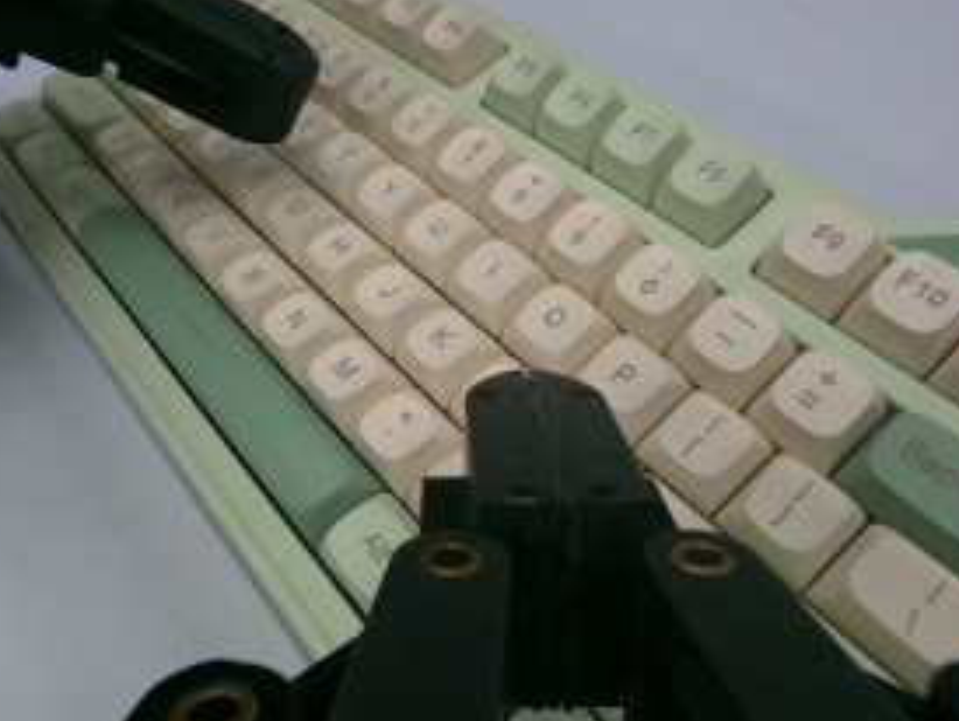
For horizontal centring in the image, the space bar has to move to the right.
Which way the space bar moves to reach the keyboard at (908, 407), left or right in the image: right.
